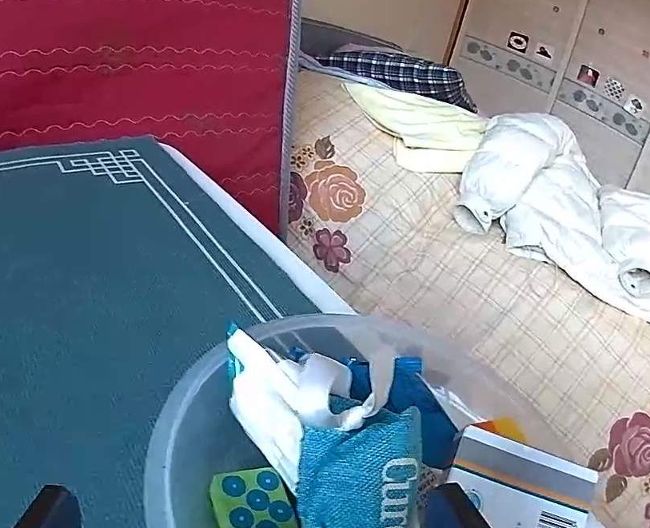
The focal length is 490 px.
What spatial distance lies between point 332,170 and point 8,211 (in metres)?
0.72

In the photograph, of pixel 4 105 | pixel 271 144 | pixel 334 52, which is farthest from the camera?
pixel 334 52

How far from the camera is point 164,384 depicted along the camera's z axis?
242mm

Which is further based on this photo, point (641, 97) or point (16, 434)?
point (641, 97)

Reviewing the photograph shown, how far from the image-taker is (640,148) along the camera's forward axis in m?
2.85

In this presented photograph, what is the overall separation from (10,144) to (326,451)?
549mm

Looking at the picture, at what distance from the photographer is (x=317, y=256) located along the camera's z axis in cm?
95.8

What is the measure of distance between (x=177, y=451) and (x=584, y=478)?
0.16 m

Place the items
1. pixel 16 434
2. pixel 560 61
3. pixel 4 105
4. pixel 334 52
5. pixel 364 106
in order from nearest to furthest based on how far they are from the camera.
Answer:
pixel 16 434, pixel 4 105, pixel 364 106, pixel 334 52, pixel 560 61

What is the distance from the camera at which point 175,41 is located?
0.62 meters

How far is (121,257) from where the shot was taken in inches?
12.63

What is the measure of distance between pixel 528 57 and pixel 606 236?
2726mm

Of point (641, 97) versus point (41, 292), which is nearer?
point (41, 292)

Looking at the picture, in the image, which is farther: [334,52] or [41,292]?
[334,52]

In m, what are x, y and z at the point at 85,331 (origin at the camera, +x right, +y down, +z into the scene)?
(-0.135, 0.035, 0.255)

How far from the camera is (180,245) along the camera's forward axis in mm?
353

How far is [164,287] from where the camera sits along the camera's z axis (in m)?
0.31

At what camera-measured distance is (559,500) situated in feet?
0.52

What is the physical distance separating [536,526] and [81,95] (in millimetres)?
626

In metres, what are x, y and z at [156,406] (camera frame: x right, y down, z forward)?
(-0.083, 0.070, 0.228)

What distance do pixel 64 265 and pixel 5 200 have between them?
10.9 centimetres

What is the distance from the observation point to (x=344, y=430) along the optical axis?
0.497ft

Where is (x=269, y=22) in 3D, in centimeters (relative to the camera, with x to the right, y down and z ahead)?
(-7.5, -39.1, 72.3)
